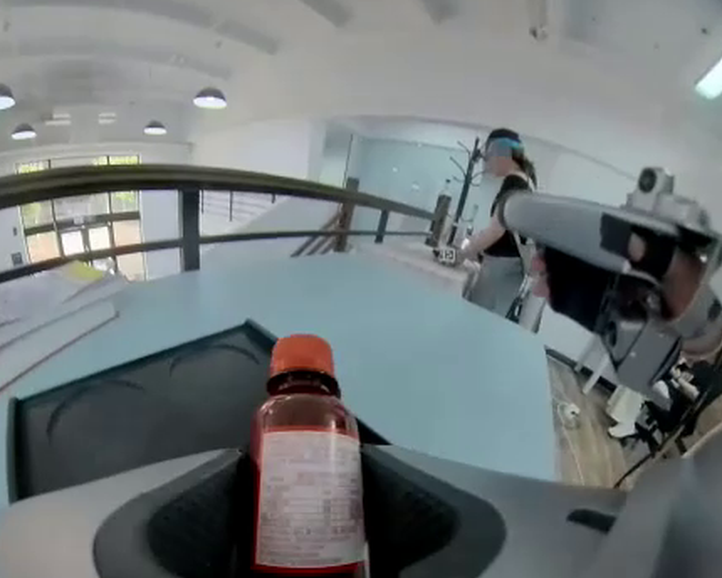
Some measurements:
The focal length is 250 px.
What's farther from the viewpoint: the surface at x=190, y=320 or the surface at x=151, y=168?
the surface at x=151, y=168
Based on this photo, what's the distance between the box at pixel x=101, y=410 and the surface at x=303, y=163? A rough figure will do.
200 in
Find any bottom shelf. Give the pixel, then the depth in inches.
not found
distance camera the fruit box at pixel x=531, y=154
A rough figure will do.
not in this picture
